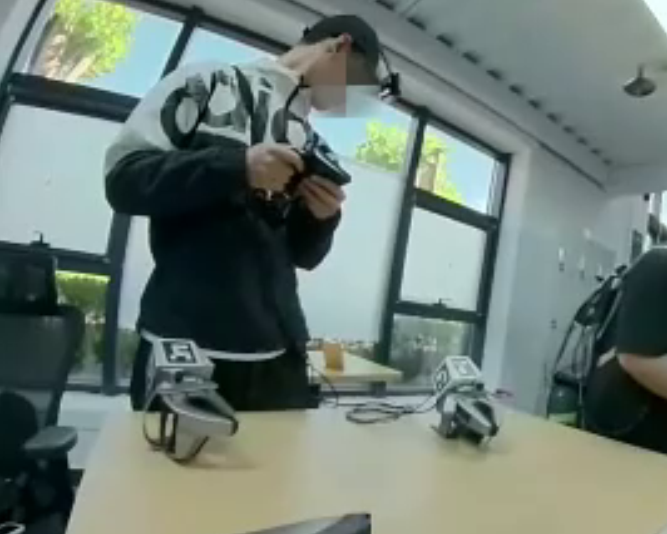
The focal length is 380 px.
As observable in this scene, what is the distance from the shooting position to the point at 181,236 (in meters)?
0.839

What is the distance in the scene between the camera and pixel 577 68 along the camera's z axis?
2.174 m

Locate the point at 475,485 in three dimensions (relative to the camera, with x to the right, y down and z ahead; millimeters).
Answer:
(194, 342, 506)

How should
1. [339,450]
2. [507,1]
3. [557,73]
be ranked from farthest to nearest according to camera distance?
[557,73] > [507,1] > [339,450]

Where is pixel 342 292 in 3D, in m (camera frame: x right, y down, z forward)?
(0.055, 0.169, 2.719)

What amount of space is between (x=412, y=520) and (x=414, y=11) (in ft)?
9.041

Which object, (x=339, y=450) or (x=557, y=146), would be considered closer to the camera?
(x=339, y=450)

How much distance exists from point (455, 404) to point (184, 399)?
474mm

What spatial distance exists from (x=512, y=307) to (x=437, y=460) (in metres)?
2.521

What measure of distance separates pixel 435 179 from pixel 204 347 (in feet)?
8.363

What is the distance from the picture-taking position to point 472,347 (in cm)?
310.5

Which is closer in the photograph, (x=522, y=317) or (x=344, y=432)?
(x=344, y=432)

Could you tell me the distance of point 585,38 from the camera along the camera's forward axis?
189.0 centimetres

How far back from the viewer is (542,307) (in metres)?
2.622

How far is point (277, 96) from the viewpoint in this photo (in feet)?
2.996

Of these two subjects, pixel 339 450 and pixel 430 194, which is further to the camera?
pixel 430 194

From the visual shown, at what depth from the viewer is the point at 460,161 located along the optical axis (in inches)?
121.23

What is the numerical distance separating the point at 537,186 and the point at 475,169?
22.43 inches

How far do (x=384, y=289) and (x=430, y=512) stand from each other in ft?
7.806

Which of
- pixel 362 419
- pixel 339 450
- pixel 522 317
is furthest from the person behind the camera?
pixel 522 317

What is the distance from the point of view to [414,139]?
9.438ft

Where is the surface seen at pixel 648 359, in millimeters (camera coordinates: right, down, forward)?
(683, 198, 626)

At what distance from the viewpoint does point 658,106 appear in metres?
2.081
